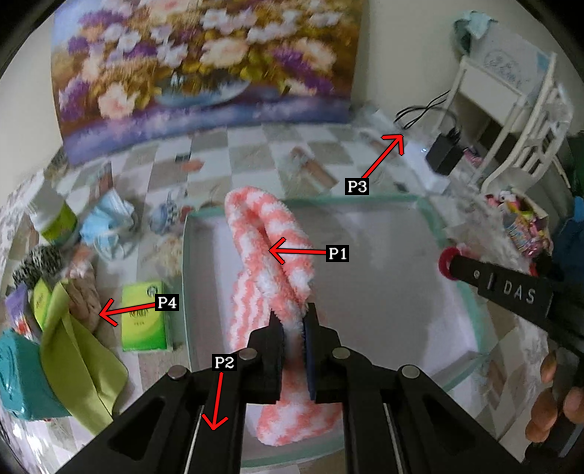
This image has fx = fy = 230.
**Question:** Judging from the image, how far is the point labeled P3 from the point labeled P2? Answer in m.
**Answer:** 0.56 meters.

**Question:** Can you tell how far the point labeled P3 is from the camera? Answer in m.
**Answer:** 0.44 meters.

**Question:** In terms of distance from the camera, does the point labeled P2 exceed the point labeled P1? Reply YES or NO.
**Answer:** NO.

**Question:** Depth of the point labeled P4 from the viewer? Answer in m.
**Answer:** 0.17 meters.

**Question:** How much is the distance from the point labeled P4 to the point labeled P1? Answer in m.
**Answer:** 0.21 meters.

